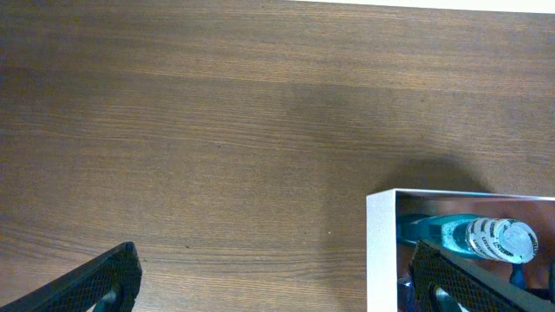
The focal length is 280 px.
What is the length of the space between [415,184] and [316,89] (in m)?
0.196

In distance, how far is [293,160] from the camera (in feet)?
1.310

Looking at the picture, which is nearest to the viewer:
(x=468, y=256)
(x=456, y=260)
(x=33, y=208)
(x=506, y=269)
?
(x=456, y=260)

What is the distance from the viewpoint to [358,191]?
38.9 centimetres

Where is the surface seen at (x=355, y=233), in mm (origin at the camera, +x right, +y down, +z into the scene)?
(103, 103, 376)

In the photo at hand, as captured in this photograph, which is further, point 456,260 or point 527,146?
point 527,146

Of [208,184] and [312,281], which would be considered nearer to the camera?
[312,281]

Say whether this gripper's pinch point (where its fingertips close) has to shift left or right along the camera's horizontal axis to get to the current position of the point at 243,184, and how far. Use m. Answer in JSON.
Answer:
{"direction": "left", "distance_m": 0.048}

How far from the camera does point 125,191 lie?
38.9 centimetres

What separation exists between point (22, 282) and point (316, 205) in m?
0.396

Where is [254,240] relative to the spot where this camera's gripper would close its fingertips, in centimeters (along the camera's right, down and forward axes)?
(-3.1, 7.8, 27.9)

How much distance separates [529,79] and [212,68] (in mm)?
489

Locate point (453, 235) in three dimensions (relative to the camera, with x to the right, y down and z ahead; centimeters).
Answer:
(15.3, 6.9, 24.5)

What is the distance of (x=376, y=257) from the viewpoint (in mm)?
330

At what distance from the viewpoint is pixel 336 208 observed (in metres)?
0.383

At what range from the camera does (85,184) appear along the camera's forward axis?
39.2 centimetres

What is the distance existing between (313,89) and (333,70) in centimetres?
4.5

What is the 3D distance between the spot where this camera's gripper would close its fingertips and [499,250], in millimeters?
206

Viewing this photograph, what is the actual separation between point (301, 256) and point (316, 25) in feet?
1.161

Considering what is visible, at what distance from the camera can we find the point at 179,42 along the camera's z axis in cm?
44.6

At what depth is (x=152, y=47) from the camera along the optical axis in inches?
17.46

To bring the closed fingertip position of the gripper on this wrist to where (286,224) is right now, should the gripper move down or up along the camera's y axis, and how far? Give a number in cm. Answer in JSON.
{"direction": "down", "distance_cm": 5.7}

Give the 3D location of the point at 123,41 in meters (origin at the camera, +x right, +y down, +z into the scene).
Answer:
(-0.248, -0.185, 0.447)

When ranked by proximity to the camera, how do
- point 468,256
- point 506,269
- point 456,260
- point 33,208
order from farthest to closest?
point 33,208 > point 506,269 > point 468,256 > point 456,260

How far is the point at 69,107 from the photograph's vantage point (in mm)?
419

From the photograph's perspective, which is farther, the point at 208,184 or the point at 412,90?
the point at 412,90

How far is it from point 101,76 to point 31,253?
26.6 cm
